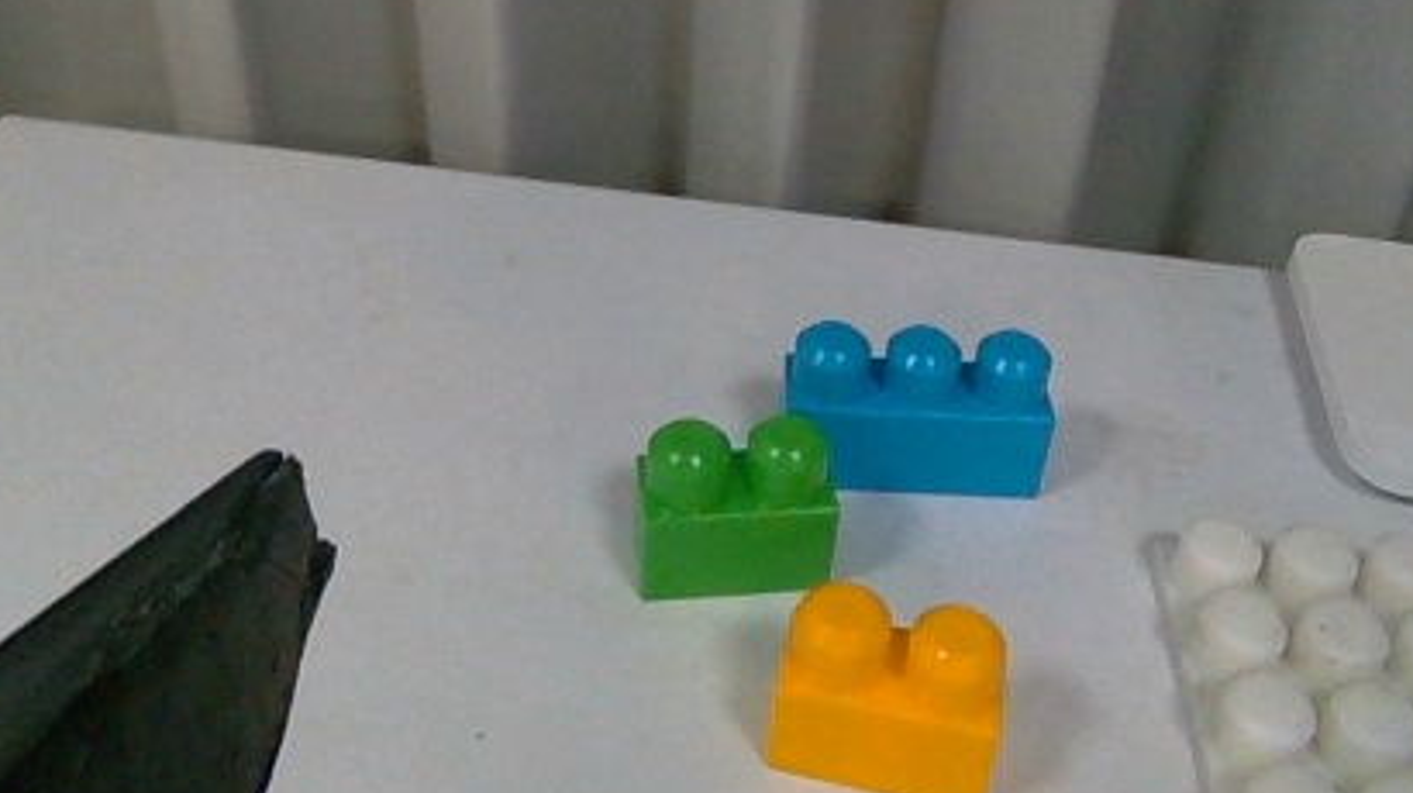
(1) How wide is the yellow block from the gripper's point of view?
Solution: 2.5 in.
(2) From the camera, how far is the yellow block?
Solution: 15.1 in.
